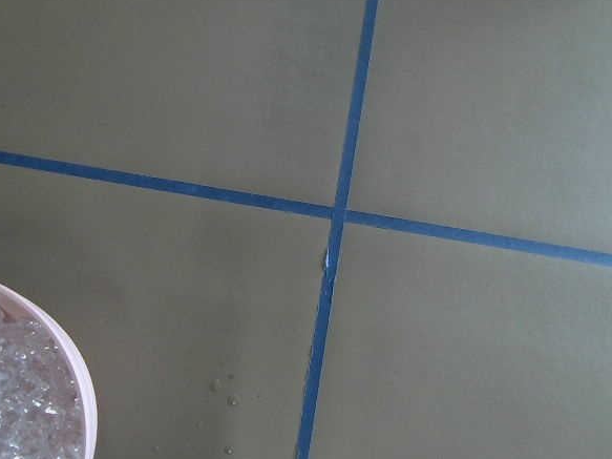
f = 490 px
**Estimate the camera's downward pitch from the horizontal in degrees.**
79

